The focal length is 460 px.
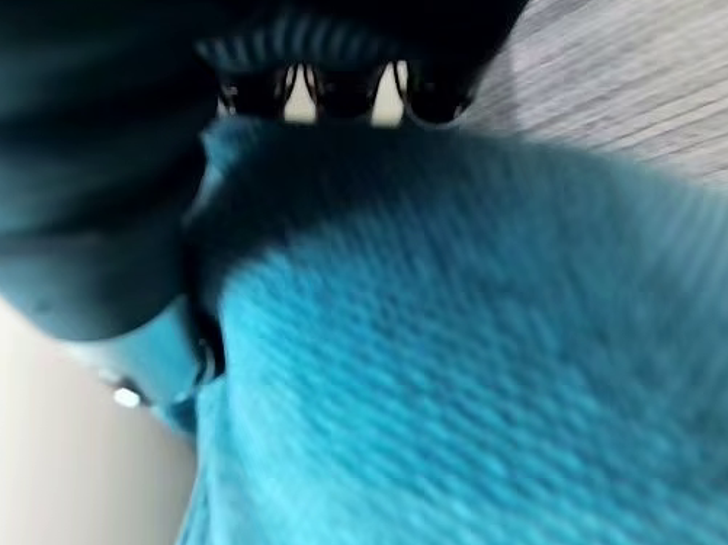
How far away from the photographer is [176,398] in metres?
0.11

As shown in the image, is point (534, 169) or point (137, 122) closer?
point (137, 122)

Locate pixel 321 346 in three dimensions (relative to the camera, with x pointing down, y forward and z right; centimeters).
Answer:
(1.4, 8.5, -0.8)

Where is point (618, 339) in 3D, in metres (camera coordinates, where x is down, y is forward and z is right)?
(0.011, 0.077, 0.039)

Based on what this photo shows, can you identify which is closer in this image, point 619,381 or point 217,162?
point 619,381

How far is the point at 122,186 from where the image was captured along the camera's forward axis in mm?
65

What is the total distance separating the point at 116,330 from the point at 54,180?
4.2 cm

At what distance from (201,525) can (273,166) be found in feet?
0.33

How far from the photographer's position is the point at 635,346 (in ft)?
0.25

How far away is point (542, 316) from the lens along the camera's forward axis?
79 mm

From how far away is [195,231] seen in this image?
0.334 ft

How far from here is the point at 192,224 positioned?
0.333 ft

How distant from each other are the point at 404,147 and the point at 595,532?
7.4 cm

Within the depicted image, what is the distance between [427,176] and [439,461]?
5.4 cm

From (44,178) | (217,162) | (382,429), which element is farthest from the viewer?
(217,162)

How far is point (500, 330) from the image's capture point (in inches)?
3.11

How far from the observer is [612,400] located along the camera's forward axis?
72 millimetres
